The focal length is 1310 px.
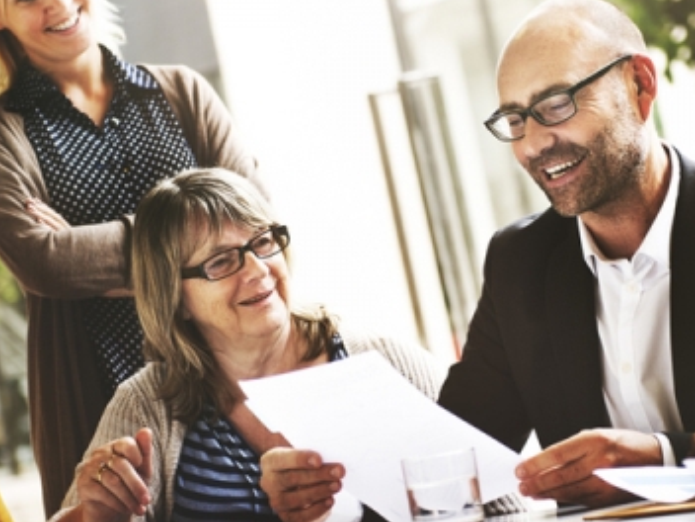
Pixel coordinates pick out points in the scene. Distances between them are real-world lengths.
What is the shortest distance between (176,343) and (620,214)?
36.0 inches

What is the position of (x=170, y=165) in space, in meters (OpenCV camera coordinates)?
(-0.44, -0.24, 3.23)

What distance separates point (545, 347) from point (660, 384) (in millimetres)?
212

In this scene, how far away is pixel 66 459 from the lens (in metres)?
3.35

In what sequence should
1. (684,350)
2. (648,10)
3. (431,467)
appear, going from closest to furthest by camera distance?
(431,467), (684,350), (648,10)

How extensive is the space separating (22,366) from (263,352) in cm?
113

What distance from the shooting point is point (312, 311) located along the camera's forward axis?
2.66 meters

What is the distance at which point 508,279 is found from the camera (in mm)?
2445

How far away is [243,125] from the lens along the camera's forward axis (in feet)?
11.1

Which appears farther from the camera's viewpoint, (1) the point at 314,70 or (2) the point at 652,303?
(1) the point at 314,70

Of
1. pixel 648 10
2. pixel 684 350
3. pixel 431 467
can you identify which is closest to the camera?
pixel 431 467

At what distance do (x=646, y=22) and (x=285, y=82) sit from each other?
3.08 ft

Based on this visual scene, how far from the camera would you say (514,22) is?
10.4 ft

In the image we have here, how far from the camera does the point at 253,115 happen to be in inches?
134

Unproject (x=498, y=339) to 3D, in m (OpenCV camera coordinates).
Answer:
(0.28, 0.15, 2.46)

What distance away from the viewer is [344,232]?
11.1 feet

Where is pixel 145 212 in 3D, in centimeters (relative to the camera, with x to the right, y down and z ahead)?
(-42, -10, 269)

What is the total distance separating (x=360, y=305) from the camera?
338cm

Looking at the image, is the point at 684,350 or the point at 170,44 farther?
the point at 170,44

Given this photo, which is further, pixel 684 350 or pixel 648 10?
pixel 648 10

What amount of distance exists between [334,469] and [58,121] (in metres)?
1.59

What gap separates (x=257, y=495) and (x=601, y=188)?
0.84m

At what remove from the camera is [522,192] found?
327 cm
